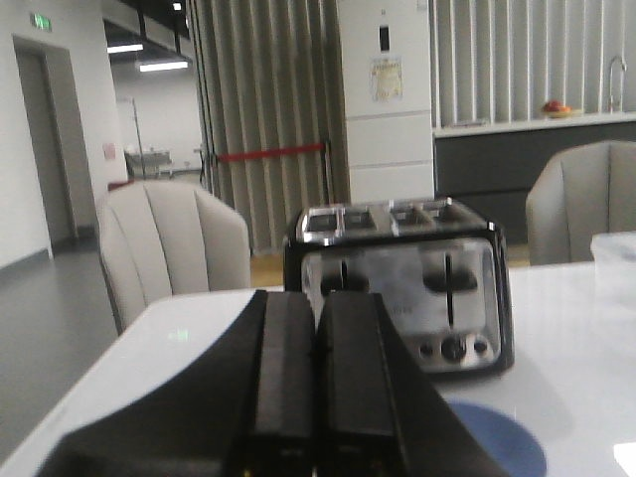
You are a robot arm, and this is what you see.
### depth from camera for the spot at pixel (361, 350)
[1] 3.7 inches
[2] 7.0 inches
[3] 1.9 inches
[1]

### Range to the spot at pixel (72, 403)?
[1] 43.5 inches
[2] 22.6 inches
[2]

### When you look at this picture and think about how far things are from the camera, which would you say is nearer, the spot at pixel (268, 371) or the spot at pixel (589, 422)?
[1] the spot at pixel (589, 422)
[2] the spot at pixel (268, 371)
[2]

### Which one is less deep in the scene, the spot at pixel (426, 311) or the spot at pixel (148, 209)?
[1] the spot at pixel (148, 209)
[2] the spot at pixel (426, 311)
[2]

### Estimate the distance from the camera to the spot at pixel (172, 318).
[1] 72.0 inches
[2] 344.3 inches
[3] 157.5 inches
[4] 32.9 inches
[4]

